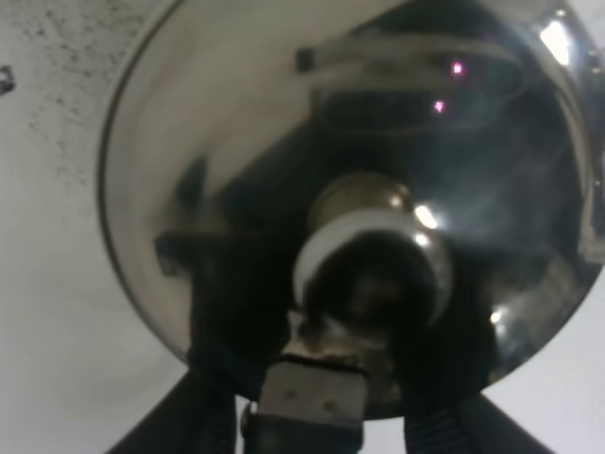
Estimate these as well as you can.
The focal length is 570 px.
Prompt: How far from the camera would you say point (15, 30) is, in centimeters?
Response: Approx. 14.2 centimeters.

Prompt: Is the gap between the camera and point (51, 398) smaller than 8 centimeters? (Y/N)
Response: N.

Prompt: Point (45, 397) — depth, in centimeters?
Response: Approx. 17.4 centimeters.

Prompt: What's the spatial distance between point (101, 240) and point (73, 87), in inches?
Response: Approx. 1.6 inches.

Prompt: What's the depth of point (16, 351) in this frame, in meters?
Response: Approx. 0.170 meters.

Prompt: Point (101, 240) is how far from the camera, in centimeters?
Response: Approx. 16.0 centimeters.

